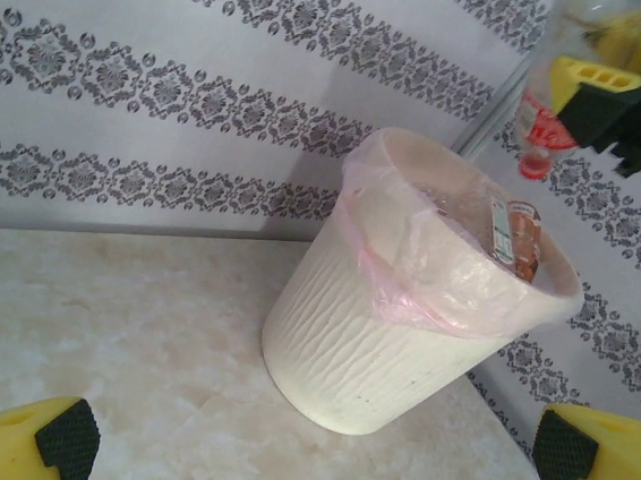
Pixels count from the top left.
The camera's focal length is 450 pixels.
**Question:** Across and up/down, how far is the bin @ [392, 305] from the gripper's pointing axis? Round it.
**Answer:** right 7cm and down 14cm

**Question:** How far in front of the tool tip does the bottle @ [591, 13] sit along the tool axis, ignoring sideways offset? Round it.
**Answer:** 30cm

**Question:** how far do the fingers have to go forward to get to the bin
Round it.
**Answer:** 28cm

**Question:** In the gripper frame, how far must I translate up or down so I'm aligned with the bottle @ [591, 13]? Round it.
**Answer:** up 9cm

